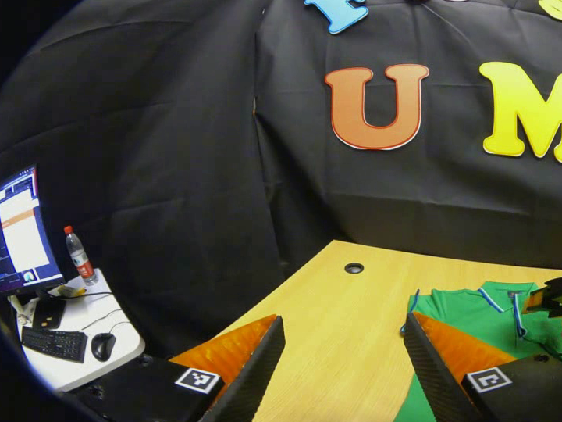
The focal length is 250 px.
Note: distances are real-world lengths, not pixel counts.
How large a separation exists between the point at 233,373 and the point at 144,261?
2.309 feet

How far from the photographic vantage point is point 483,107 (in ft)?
1.37

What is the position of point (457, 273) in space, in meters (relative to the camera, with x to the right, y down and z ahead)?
(0.439, 0.186, 0.501)

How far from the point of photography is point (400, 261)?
1.989 ft

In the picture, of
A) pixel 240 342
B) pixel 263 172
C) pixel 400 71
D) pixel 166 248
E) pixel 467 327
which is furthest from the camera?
pixel 263 172

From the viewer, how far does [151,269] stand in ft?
2.21

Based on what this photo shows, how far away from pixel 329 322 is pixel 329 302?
6.8 centimetres

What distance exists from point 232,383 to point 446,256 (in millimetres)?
708

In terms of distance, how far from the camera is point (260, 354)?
4.06 inches

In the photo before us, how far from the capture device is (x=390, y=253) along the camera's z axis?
0.65 meters

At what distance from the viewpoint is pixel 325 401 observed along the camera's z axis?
258 millimetres

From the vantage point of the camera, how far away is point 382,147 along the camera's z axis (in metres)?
0.63

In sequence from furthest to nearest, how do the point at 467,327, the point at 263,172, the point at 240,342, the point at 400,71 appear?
the point at 263,172 > the point at 400,71 > the point at 467,327 > the point at 240,342

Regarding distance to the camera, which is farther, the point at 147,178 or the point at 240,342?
the point at 147,178

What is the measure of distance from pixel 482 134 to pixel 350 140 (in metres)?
0.38

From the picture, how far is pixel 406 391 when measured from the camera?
0.24 metres

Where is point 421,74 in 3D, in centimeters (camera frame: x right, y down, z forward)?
(34.5, -43.1, 50.1)

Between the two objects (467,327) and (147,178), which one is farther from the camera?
(147,178)

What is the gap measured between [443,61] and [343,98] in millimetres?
326

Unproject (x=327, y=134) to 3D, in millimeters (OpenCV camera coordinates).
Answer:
(131, -267, 720)

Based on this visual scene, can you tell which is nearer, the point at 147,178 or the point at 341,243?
the point at 147,178

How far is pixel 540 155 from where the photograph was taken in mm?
341

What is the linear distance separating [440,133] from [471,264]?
42.2cm
